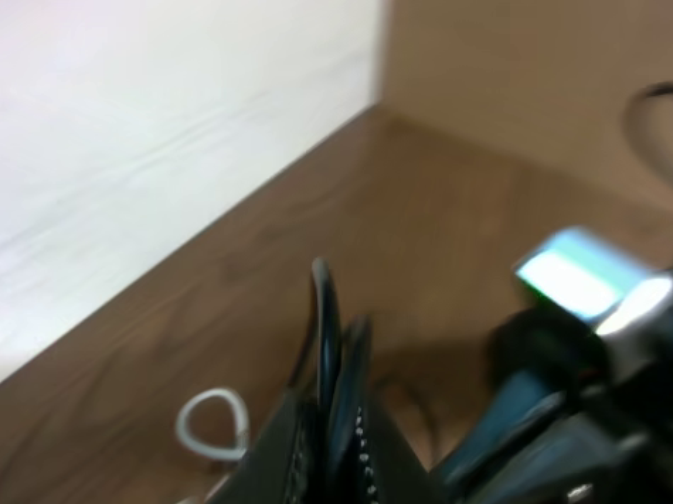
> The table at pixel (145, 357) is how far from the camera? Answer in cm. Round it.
approx. 50 cm
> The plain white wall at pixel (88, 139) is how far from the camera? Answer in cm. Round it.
approx. 44 cm
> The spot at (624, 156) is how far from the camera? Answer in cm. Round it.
approx. 78 cm
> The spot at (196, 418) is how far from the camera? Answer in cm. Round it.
approx. 46 cm
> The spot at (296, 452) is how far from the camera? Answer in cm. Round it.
approx. 7 cm
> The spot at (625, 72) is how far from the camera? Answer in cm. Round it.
approx. 71 cm
